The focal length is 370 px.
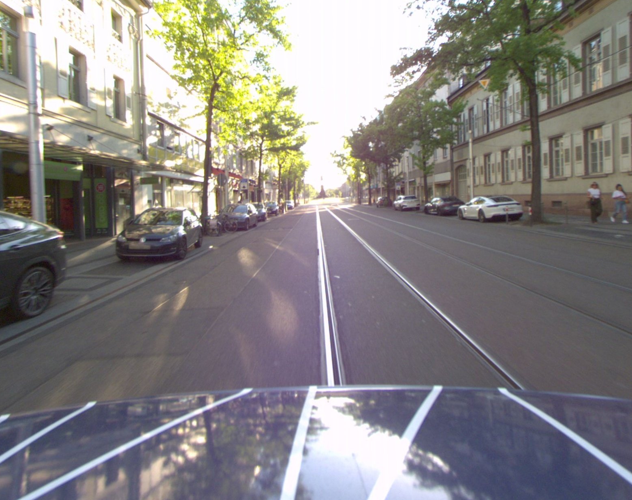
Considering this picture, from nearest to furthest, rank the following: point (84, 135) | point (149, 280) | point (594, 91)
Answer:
point (149, 280) → point (84, 135) → point (594, 91)

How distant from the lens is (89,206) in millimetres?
15784

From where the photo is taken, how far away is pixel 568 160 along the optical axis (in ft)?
65.8

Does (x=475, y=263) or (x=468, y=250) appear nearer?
(x=475, y=263)

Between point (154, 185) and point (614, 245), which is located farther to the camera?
point (154, 185)

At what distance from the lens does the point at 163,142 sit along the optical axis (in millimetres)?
21024

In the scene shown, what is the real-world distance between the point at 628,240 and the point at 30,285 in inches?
608

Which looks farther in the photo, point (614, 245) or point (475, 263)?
point (614, 245)

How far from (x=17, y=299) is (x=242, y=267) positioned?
4839mm

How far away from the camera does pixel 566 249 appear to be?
10.8 m

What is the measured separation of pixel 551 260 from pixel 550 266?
3.19ft

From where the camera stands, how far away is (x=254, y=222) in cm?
2168

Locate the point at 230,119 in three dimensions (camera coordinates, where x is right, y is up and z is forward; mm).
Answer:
(-4377, 6692, 18037)

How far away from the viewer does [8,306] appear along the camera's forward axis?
5.11 metres

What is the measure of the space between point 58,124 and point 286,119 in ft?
70.9

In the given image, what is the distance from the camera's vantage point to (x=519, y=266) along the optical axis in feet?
28.0

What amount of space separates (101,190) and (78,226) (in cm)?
217

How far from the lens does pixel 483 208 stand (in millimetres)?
19338

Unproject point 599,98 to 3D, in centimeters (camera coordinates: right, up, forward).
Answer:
(1395, 748, 1740)

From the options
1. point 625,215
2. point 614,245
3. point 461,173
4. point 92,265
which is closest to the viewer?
point 92,265

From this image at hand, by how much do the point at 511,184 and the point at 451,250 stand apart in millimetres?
18771

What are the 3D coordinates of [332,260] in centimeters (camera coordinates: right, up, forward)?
(43, -22, 995)

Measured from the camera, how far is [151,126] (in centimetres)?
1928
